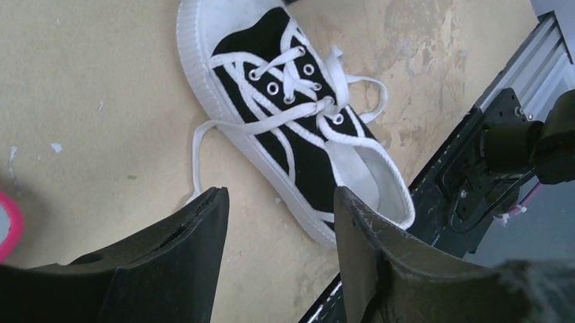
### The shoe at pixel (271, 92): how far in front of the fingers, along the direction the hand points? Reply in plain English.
Counting only the direction the gripper points, the shoe at pixel (271, 92) is ahead of the jaw tips by 0.103m.

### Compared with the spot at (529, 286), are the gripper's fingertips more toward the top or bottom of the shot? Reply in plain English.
The gripper's fingertips are nearer the top of the shot than the spot at (529, 286).

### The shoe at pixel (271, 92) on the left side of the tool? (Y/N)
Y

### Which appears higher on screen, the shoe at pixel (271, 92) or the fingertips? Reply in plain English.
The shoe at pixel (271, 92) is higher in the shot.

